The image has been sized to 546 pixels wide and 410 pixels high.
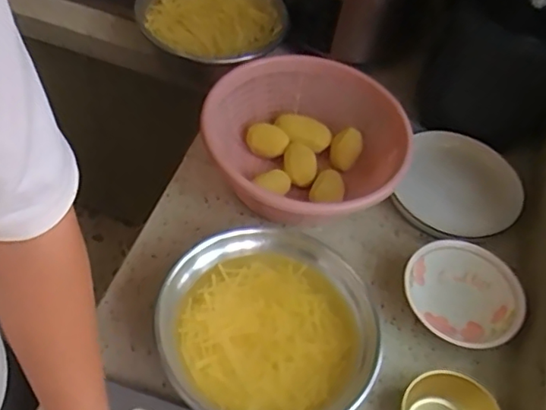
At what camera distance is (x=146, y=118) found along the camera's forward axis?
102.9cm

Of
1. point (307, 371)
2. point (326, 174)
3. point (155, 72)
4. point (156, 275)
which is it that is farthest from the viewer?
point (155, 72)

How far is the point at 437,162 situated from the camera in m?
0.962

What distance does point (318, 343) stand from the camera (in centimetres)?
69.6

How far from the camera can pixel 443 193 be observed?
3.038 feet

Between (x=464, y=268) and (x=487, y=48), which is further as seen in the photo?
(x=487, y=48)

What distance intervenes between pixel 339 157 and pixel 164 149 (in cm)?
32.4

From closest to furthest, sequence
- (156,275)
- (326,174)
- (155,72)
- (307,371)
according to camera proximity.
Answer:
(307,371)
(156,275)
(326,174)
(155,72)

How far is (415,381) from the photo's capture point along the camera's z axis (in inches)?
27.05

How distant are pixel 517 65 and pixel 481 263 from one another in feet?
1.035

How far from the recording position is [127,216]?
3.616 feet

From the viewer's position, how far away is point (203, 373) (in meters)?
0.647

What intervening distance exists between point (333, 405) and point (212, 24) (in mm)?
653

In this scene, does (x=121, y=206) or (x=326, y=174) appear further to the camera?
(x=121, y=206)

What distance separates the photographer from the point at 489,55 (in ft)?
3.025

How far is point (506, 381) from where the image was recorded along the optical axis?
0.731 m

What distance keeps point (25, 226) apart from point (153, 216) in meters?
0.436

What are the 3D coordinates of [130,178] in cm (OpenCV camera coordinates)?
(-26.7, -4.8, 105.6)

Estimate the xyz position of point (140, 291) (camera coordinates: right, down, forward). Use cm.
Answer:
(-17.4, 11.4, 73.7)

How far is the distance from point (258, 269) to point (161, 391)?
0.191 metres

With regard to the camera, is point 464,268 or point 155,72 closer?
point 464,268

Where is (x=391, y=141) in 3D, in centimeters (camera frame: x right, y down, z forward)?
(16.6, -8.9, 84.1)

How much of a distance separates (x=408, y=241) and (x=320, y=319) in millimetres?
212
